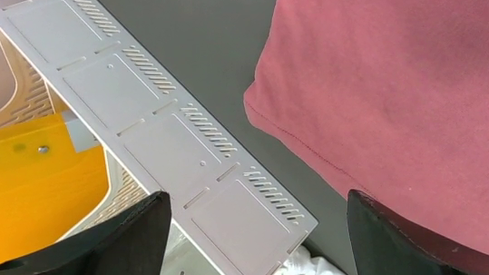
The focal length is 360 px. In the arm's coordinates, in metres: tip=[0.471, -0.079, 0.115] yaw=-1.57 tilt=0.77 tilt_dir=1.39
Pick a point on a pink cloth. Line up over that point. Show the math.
Pink cloth: at (398, 81)
Spot straight below the gripper: (371, 105)
Gap right in the image ≈ 0.011 m
Gap up in the image ≈ 0.019 m
Image right, in the arm's axes = (cos(yaw), sin(yaw)) = (cos(-1.57), sin(-1.57)) = (0.001, -1.000)
Image up, in the arm's axes = (-sin(yaw), cos(yaw)) = (1.000, 0.001)
Move = gap right · image right + gap up · image up = 0.011 · (0.001, -1.000) + 0.019 · (1.000, 0.001) = (0.019, -0.011) m
New position = tip + move = (0.471, -0.079) + (0.019, -0.011) = (0.490, -0.090) m
Distance to move = √(0.019² + (-0.011)²) = 0.022 m
Lined up before moving (within 0.02 m)? 0.022 ≥ 0.02, so no
